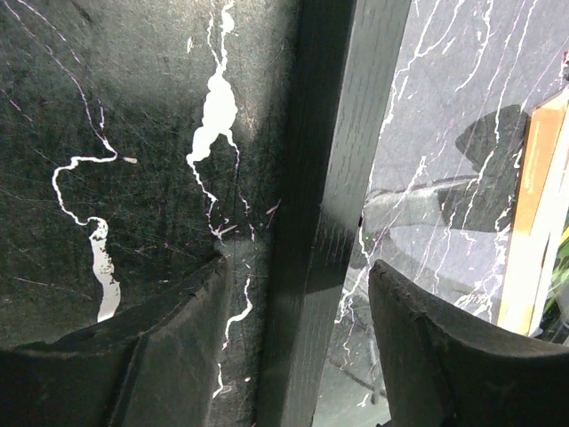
Taking depth into account, what's the distance between the spot at pixel 446,194 and the spot at pixel 452,261? Tell me briefly.
Around 58 millimeters.
Taking depth into account, what's the distance between the spot at pixel 12,77 and the spot at pixel 413,388? Tell me briefly.
Around 118 millimeters.
Taking depth into account, what's the distance between the spot at pixel 312,208 and the spot at pixel 552,165? Tell me briefly.
Around 181 millimeters.
For my depth test, please say which of the spot at pixel 552,165 and the spot at pixel 413,388 is the farther object. Answer in a sentence.
The spot at pixel 552,165 is farther.
